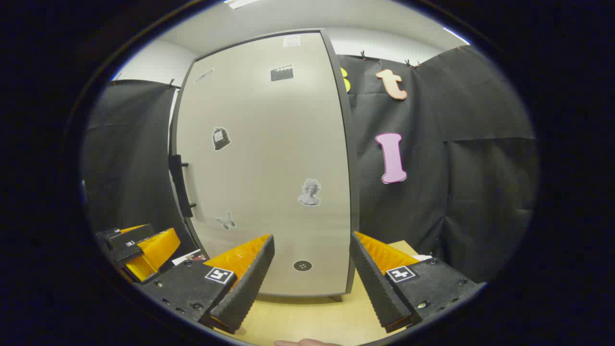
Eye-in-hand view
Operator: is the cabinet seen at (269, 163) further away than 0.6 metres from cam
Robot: No.
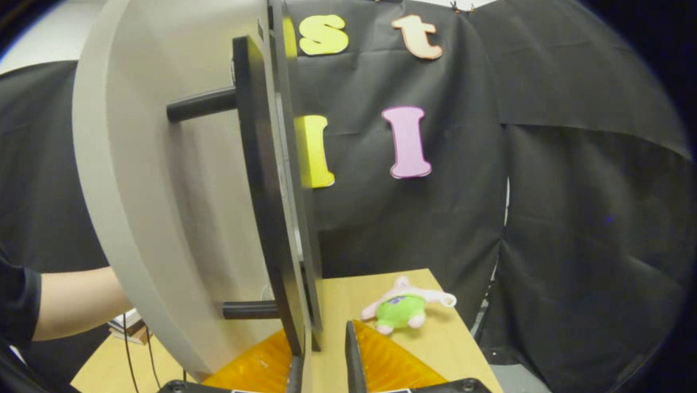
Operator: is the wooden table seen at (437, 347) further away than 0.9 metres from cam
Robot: No.
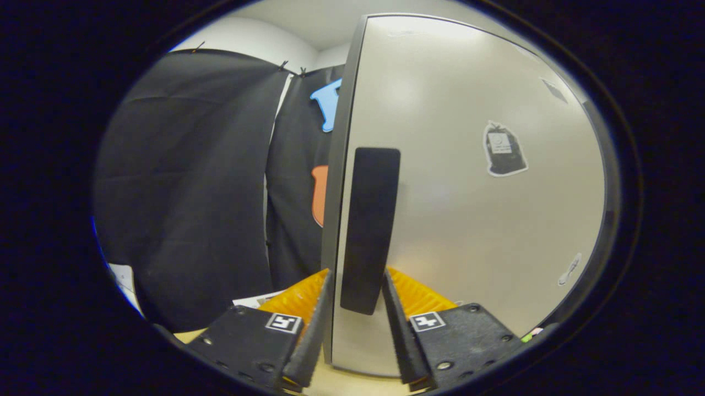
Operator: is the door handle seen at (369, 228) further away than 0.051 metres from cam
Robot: Yes.
